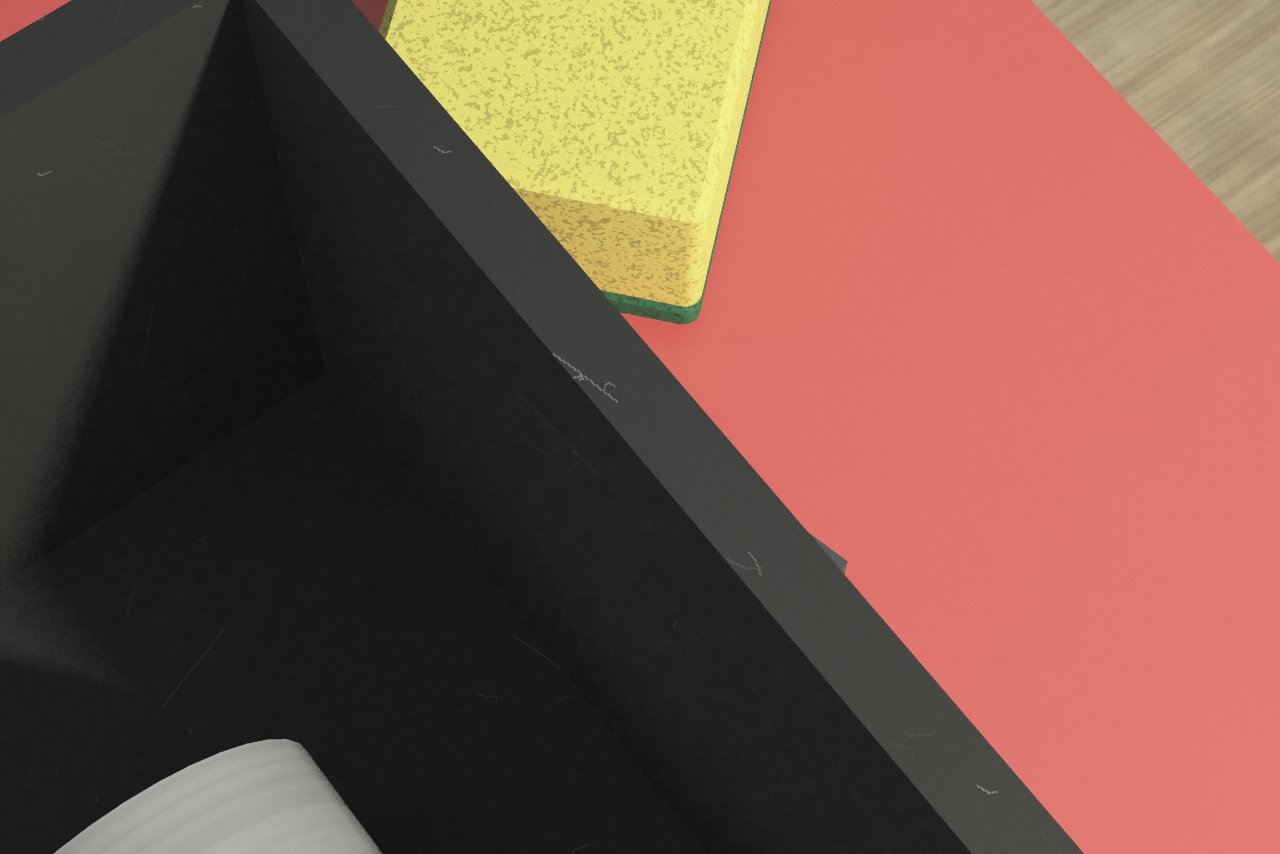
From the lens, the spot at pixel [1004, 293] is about 42.6 centimetres away.
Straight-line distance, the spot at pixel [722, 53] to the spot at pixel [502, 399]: 10.5 centimetres.
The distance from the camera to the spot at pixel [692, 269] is 40.2 centimetres.
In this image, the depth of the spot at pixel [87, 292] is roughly 34.2 centimetres.
